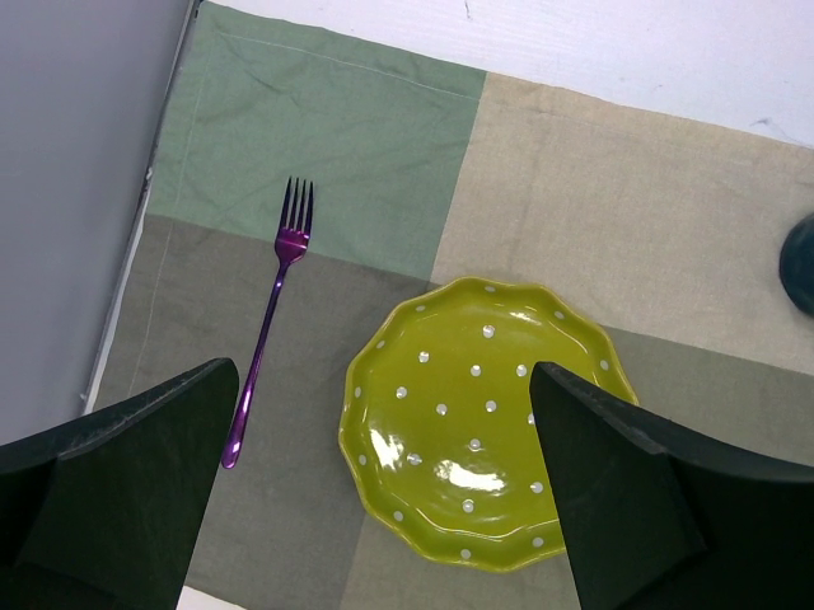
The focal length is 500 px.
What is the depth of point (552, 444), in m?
0.13
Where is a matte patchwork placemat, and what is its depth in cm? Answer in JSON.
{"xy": [344, 126], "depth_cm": 35.5}
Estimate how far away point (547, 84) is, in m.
0.35
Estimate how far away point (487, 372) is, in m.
0.34
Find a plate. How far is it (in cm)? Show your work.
Location: (476, 431)
Endpoints: (412, 547), (542, 286)
Span in the image = √((542 - 412)² + (547 - 286)²) = 292 px
True span ≈ 19.2 cm
Distance = focal length · true span / span in the image = 500 · 19.2 / 292 = 32.9 cm
